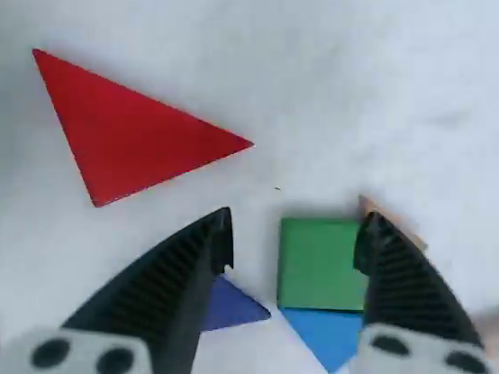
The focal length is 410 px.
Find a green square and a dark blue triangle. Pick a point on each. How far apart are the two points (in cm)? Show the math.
Green square: at (315, 260), depth ≈ 17.3 cm
Dark blue triangle: at (234, 306), depth ≈ 17.4 cm
Gap across the image ≈ 4.0 cm
Depth gap = 17.4 − 17.3 = 0.1 cm
Straight-line distance = √(gap across the image² + depth gap²) = √(4.0² + 0.1²) = 4.0 cm
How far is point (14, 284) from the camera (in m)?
0.164
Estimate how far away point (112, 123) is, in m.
0.164
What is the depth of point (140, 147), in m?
0.166
